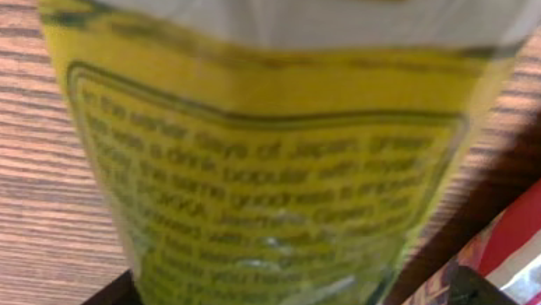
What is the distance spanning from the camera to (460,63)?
0.088m

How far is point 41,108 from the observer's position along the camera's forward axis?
0.118 metres

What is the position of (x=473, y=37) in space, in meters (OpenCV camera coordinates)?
(0.039, -0.022, 0.084)

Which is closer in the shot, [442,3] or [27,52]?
[442,3]

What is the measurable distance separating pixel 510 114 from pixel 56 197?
128mm

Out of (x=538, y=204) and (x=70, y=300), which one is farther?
(x=70, y=300)

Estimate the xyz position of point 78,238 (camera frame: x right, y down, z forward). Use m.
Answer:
(-0.062, 0.028, 0.153)

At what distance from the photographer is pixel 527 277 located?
0.093 metres

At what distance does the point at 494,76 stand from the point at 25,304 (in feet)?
0.617

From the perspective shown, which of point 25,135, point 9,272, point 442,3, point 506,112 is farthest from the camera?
point 9,272

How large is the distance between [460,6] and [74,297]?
0.549 feet

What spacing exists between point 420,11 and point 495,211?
69 millimetres

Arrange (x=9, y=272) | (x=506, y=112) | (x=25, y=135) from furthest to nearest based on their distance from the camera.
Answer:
(x=9, y=272) → (x=25, y=135) → (x=506, y=112)

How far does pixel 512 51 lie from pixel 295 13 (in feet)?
0.154

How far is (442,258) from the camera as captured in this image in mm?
135

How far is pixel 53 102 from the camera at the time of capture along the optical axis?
0.381 feet

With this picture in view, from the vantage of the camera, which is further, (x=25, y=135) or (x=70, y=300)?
(x=70, y=300)

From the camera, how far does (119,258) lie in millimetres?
157

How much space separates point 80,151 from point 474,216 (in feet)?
0.357

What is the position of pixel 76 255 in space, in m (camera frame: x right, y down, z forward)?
(-0.066, 0.035, 0.159)

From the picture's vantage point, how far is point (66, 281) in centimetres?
17.2

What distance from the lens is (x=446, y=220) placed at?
0.124 metres

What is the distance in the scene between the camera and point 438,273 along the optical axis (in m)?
0.129
